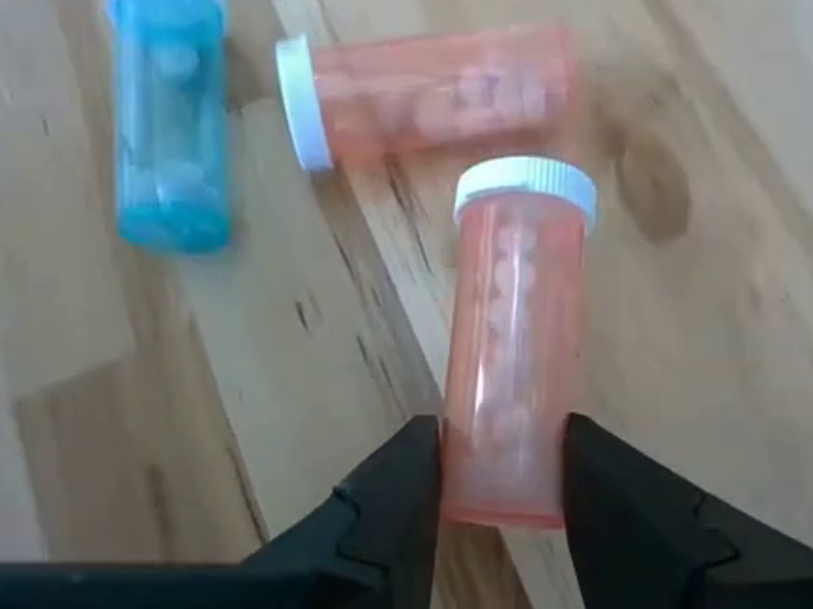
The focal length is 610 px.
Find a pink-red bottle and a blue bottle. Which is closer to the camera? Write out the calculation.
Pink-red bottle: at (506, 364), depth ≈ 10.4 cm
Blue bottle: at (171, 115), depth ≈ 13.4 cm
Comparison: 10.4 < 13.4
Answer: pink-red bottle
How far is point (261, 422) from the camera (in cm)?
13.2
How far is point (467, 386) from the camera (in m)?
0.10
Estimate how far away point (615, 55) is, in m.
0.15
